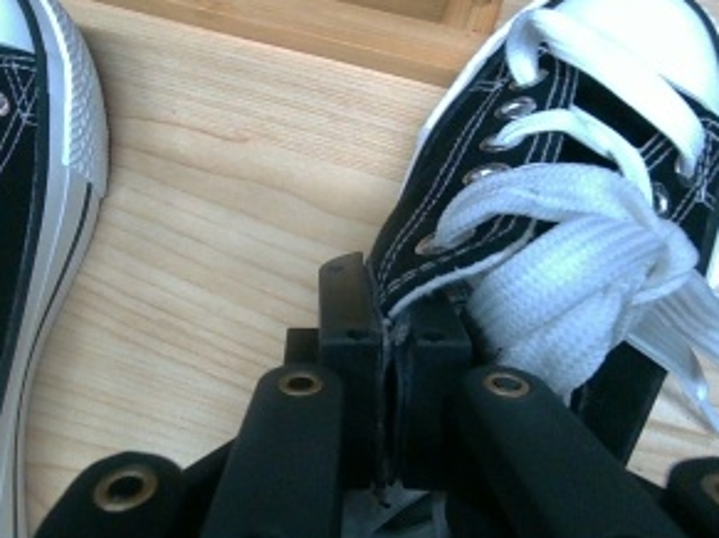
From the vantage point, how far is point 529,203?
94 millimetres

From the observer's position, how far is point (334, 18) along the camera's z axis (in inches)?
8.26

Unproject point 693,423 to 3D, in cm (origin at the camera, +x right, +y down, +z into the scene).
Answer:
(9.6, 4.5, 16.1)

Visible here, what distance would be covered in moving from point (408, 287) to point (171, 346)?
0.100m

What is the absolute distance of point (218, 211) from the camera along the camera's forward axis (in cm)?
18.4

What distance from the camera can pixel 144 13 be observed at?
22.0 centimetres

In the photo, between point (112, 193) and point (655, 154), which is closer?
point (655, 154)

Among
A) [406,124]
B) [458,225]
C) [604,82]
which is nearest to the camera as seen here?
[458,225]

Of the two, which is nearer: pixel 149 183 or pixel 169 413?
pixel 169 413

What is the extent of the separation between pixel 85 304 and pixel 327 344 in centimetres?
12.4

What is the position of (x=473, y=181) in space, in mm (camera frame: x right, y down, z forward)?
(23, -18, 112)

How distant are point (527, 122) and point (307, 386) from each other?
0.075 m

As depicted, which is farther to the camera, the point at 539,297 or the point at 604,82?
the point at 604,82

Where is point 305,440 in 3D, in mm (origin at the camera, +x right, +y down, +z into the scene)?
(-6, 20, 62)

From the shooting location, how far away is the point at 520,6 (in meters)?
0.217

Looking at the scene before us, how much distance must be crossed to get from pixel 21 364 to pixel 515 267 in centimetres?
12.9

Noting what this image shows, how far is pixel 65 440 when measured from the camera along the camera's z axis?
0.152 metres

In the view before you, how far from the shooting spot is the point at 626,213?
9.4cm

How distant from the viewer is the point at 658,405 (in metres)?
0.163

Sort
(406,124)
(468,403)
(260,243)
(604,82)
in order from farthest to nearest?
1. (406,124)
2. (260,243)
3. (604,82)
4. (468,403)

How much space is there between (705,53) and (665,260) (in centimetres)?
9.0

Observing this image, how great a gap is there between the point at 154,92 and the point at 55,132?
0.053 metres

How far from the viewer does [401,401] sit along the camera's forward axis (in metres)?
0.083
